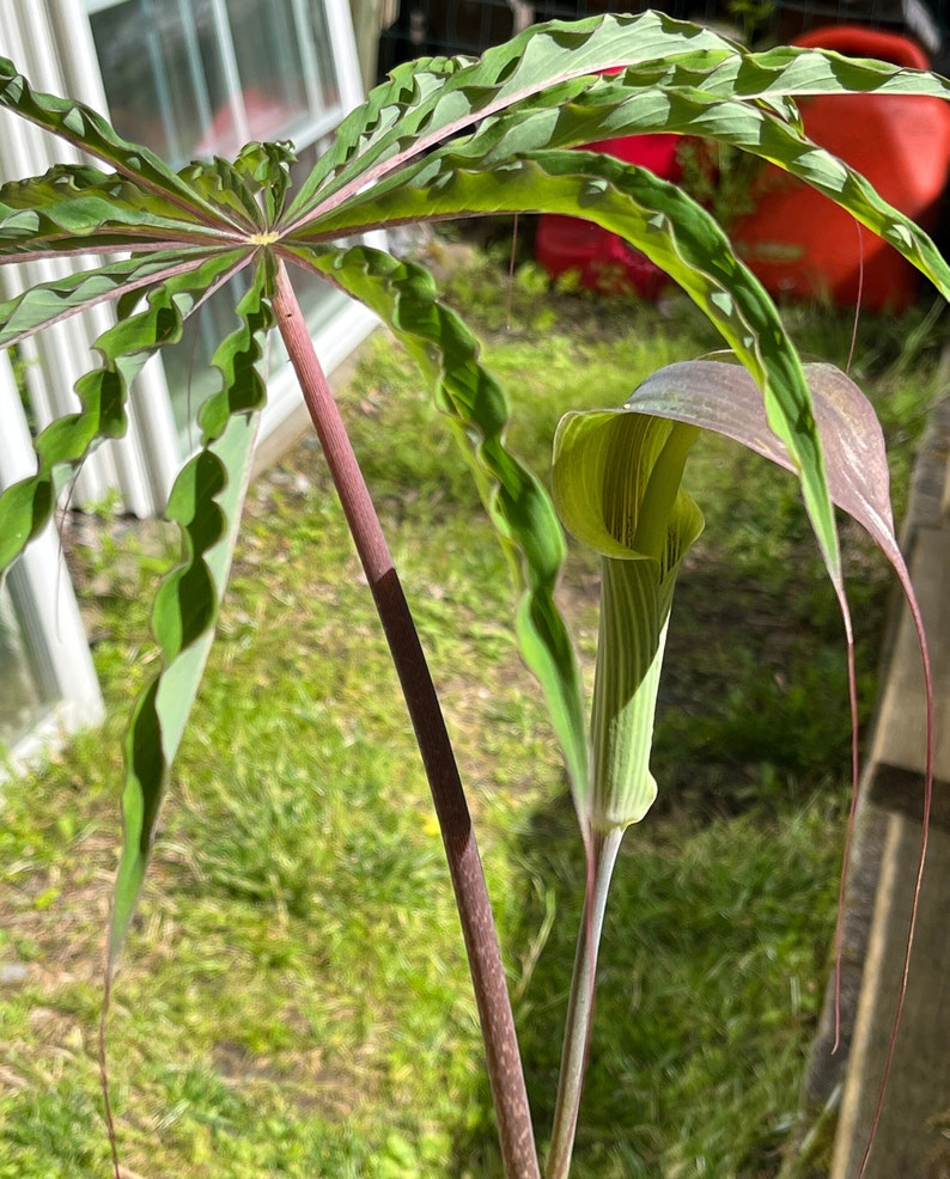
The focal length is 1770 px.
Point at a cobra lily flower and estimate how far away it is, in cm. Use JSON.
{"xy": [635, 582], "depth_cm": 53.6}
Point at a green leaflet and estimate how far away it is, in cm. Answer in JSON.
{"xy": [190, 591], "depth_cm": 44.6}
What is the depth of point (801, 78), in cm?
51.0
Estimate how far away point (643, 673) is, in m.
0.546
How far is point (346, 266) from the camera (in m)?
0.476
